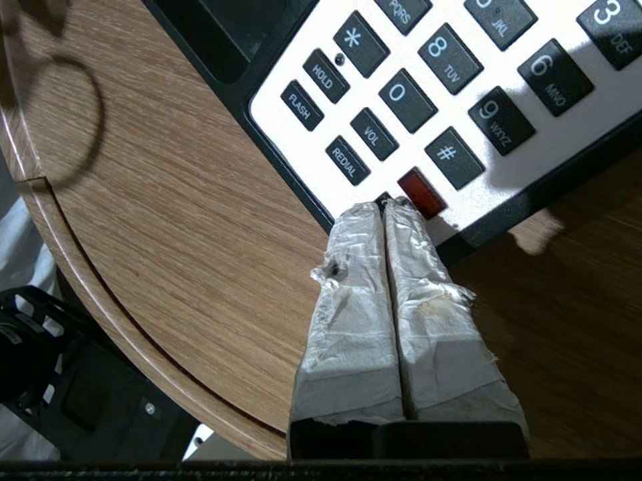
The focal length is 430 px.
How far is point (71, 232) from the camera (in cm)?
24.8
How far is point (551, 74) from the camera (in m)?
0.10
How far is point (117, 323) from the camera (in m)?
0.24
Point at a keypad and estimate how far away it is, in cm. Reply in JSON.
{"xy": [453, 64], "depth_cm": 11.1}
